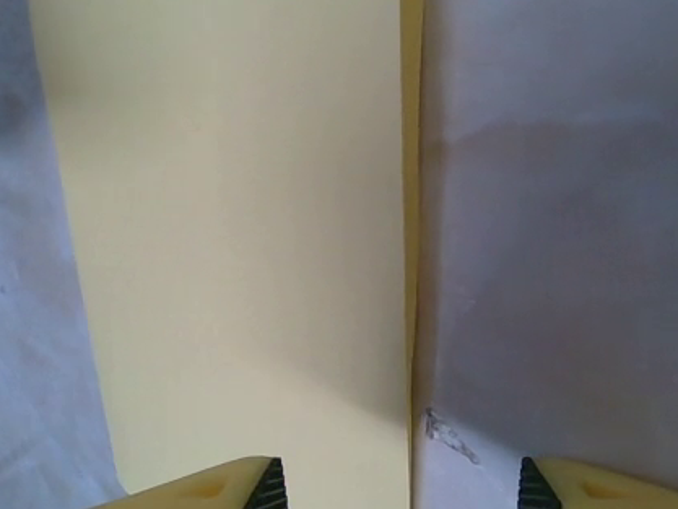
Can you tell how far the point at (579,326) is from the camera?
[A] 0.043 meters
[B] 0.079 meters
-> B
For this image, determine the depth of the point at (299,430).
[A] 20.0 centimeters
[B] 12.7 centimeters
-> B
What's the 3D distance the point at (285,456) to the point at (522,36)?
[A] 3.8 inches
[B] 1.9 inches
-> A
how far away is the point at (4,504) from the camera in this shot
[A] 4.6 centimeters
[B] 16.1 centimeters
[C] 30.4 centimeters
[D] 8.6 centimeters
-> C
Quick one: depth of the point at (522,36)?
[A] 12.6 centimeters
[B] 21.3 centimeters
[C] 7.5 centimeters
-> C
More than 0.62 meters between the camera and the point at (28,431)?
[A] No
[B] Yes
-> A
